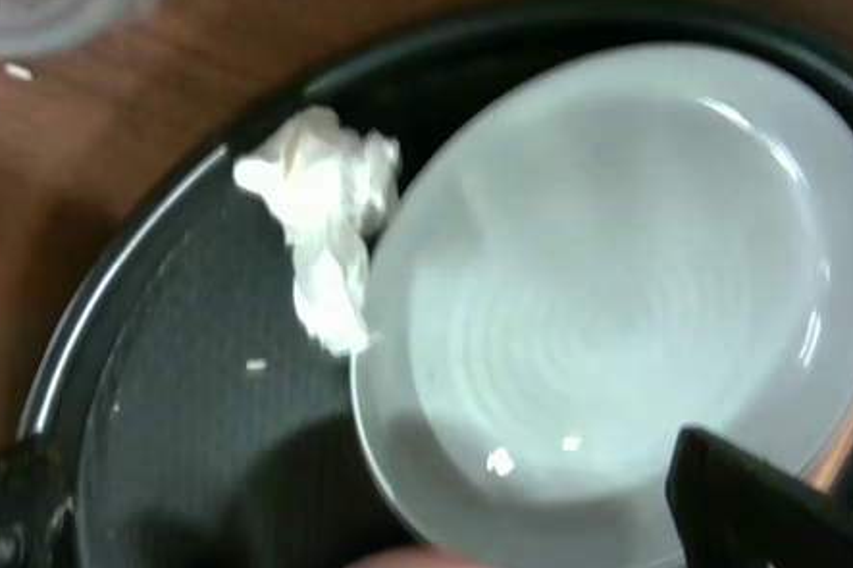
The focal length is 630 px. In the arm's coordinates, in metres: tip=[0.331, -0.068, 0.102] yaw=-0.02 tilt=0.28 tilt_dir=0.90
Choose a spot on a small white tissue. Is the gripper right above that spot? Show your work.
Small white tissue: pixel (320, 172)
Spot straight below the gripper: (320, 312)
Error right in the picture ≈ 0.001 m
Error up in the picture ≈ 0.036 m
Picture right, in the arm's axes = (cos(yaw), sin(yaw)) = (cos(-0.02), sin(-0.02)) = (1.000, -0.020)
Picture up, in the arm's axes = (-sin(yaw), cos(yaw)) = (0.020, 1.000)
Move = error right * picture right + error up * picture up = 0.001 * (1.000, -0.020) + 0.036 * (0.020, 1.000) = (0.002, 0.036) m
Target = tip + move = (0.331, -0.068) + (0.002, 0.036) = (0.333, -0.032) m
Distance to move = sqrt(0.002^2 + 0.036^2) = 0.036 m
Lined up (within 0.02 m)? 0.036 >= 0.02, so no
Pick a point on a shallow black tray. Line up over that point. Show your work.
Shallow black tray: pixel (226, 499)
Spot straight below the gripper: (320, 312)
Error right in the picture ≈ -0.029 m
Error up in the picture ≈ -0.082 m
Picture right, in the arm's axes = (cos(yaw), sin(yaw)) = (cos(-0.02), sin(-0.02)) = (1.000, -0.020)
Picture up, in the arm's axes = (-sin(yaw), cos(yaw)) = (0.020, 1.000)
Move = error right * picture right + error up * picture up = -0.029 * (1.000, -0.020) + (-0.082) * (0.020, 1.000) = (-0.031, -0.081) m
Target = tip + move = (0.331, -0.068) + (-0.031, -0.081) = (0.300, -0.149) m
Distance to move = sqrt((-0.031)^2 + (-0.081)^2) = 0.087 m
Already lined up (within 0.02 m)? 0.087 >= 0.02, so no
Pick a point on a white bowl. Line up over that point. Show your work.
White bowl: pixel (628, 289)
Spot straight below the gripper: (320, 312)
Error right in the picture ≈ 0.112 m
Error up in the picture ≈ -0.011 m (as if seen from straight overhead; perspective puts the point's pixel above the landing spot)
Picture right, in the arm's axes = (cos(yaw), sin(yaw)) = (cos(-0.02), sin(-0.02)) = (1.000, -0.020)
Picture up, in the arm's axes = (-sin(yaw), cos(yaw)) = (0.020, 1.000)
Move = error right * picture right + error up * picture up = 0.112 * (1.000, -0.020) + (-0.011) * (0.020, 1.000) = (0.112, -0.013) m
Target = tip + move = (0.331, -0.068) + (0.112, -0.013) = (0.443, -0.081) m
Distance to move = sqrt(0.112^2 + (-0.013)^2) = 0.113 m
Already lined up (within 0.02 m)? 0.113 >= 0.02, so no
